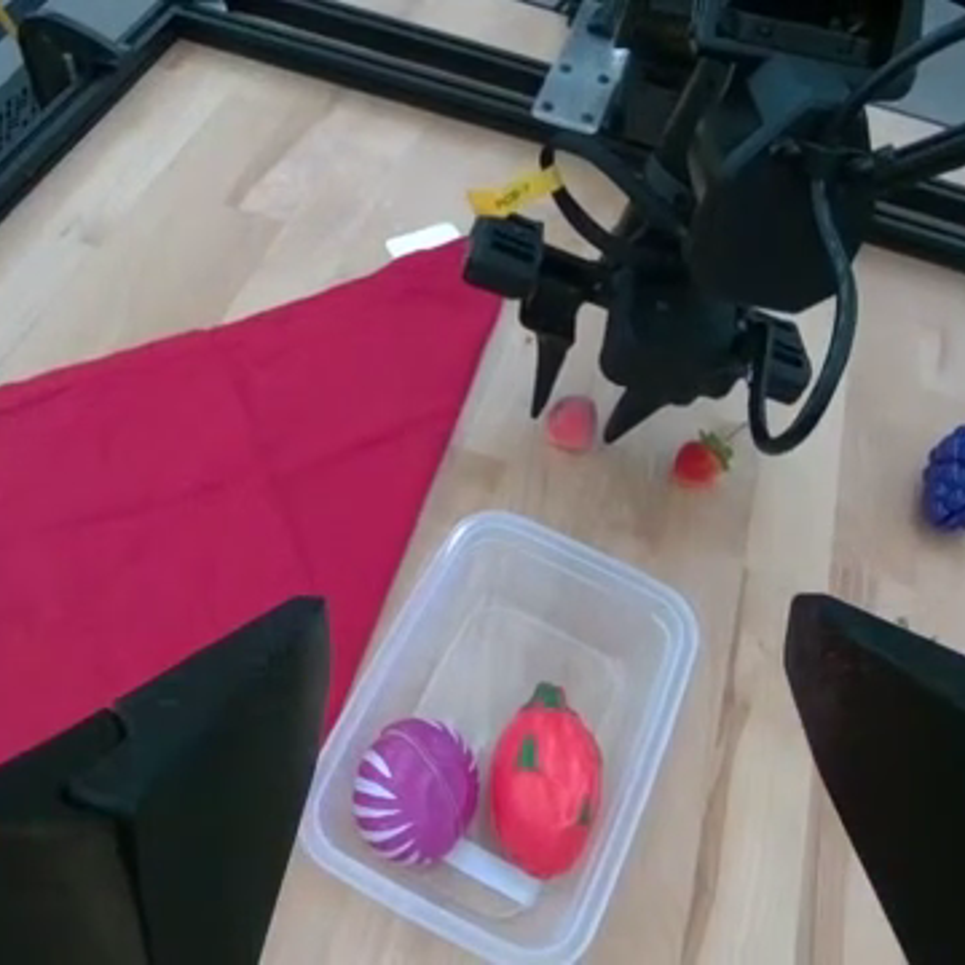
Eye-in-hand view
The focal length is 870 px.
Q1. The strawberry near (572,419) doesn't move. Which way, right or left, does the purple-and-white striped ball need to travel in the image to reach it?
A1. right

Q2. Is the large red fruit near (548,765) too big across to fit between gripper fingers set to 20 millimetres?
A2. yes

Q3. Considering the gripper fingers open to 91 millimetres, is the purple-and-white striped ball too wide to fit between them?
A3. no

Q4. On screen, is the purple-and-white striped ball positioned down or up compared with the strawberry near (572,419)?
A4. down

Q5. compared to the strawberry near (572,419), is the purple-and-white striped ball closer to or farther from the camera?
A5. closer

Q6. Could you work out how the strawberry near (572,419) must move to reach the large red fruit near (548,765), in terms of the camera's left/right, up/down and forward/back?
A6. 25 millimetres to the left, then 152 millimetres down, then 152 millimetres back

